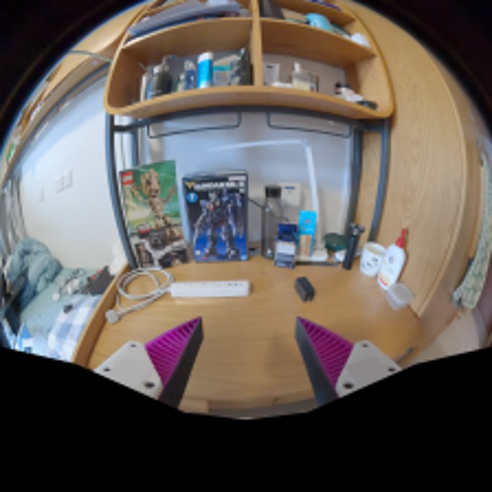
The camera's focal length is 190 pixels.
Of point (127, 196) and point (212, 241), point (212, 241) is lower.
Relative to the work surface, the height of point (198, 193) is 10.0 inches.
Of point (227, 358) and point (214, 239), point (227, 358) is lower.
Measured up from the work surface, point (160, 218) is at 7.2 inches.
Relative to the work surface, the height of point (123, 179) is 13.1 inches.
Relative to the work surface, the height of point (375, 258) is 3.0 inches.
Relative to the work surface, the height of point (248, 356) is 0.0 inches.
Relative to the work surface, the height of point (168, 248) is 2.8 inches.
